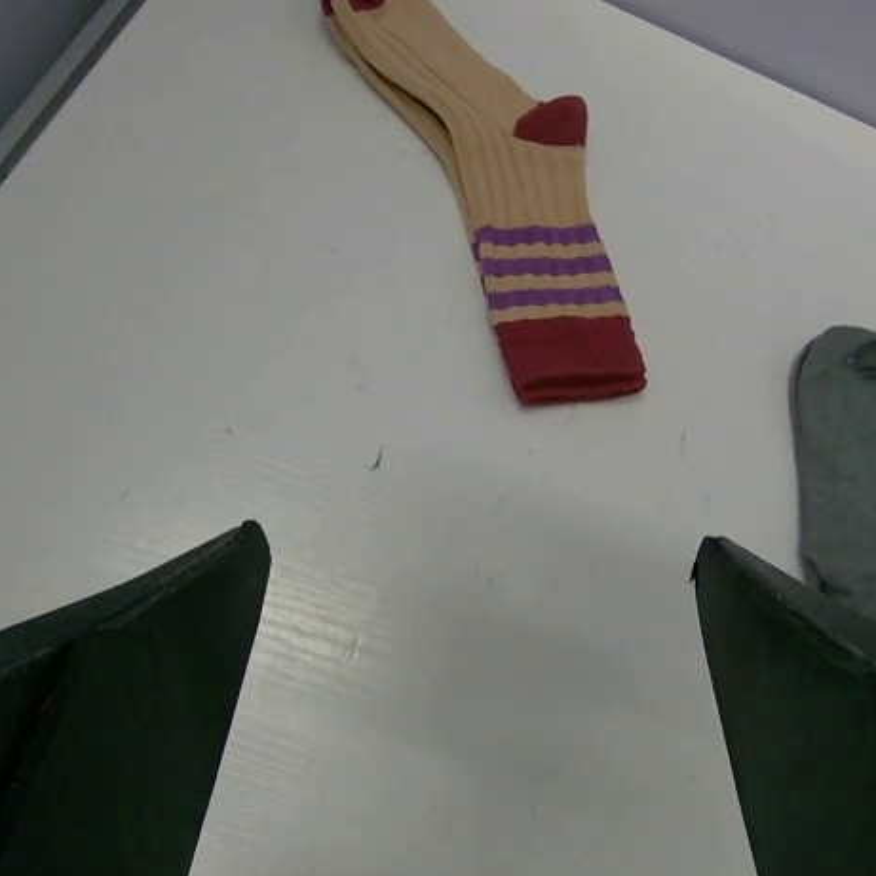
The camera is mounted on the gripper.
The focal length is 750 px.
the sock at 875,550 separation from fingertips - 33.8 cm.
